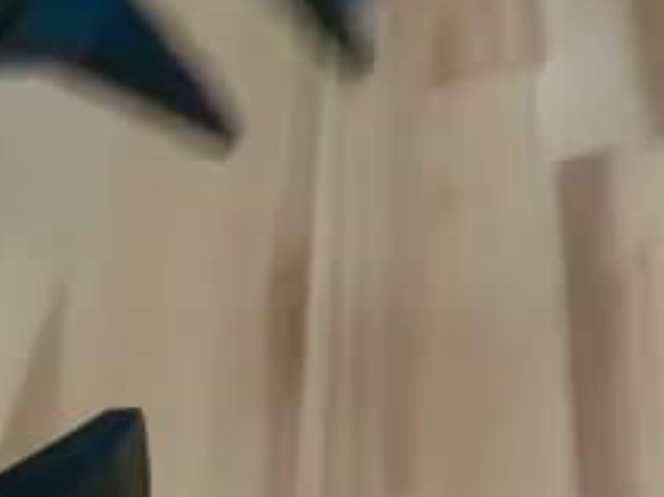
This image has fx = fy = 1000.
Q1. Identify whichever of the point at column 662, row 155 and the point at column 115, row 66 lies farther from the camera.
A1. The point at column 662, row 155.

Q2. Identify the one closer to the camera: the point at column 294, row 149 or the point at column 569, row 393.
A2. The point at column 569, row 393.

Q3. How far is the point at column 149, row 402 from me, looking through this camera? A rough figure will do.
A3. 349 mm.

